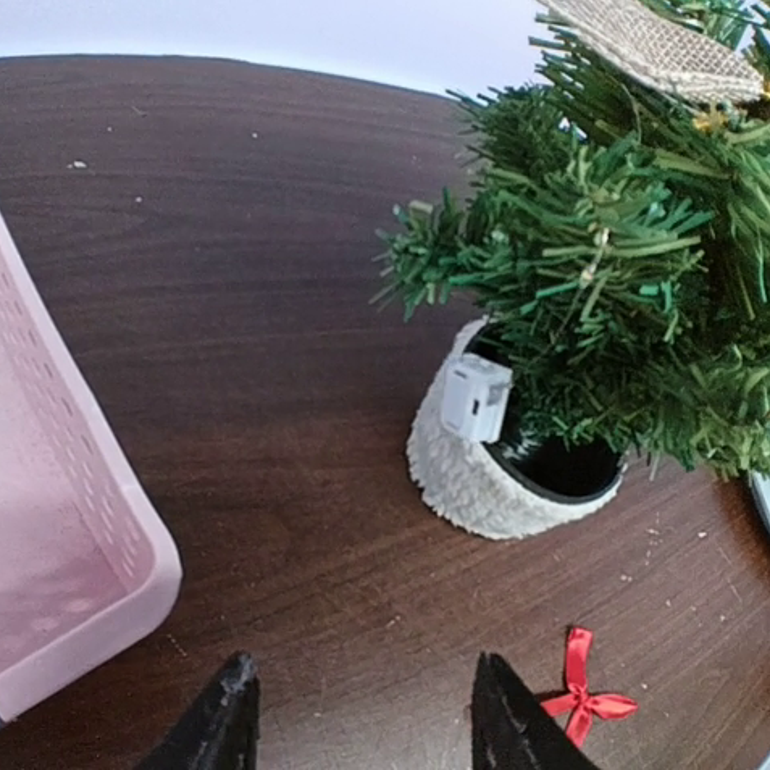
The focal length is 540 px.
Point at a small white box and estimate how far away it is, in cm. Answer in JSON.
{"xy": [478, 383], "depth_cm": 17.5}
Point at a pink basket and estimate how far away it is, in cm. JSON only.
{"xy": [4, 556], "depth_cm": 18.0}
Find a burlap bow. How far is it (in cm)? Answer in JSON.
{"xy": [675, 60], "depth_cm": 9.1}
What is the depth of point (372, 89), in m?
0.49
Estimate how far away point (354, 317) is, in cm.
31.8
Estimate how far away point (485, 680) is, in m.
0.08
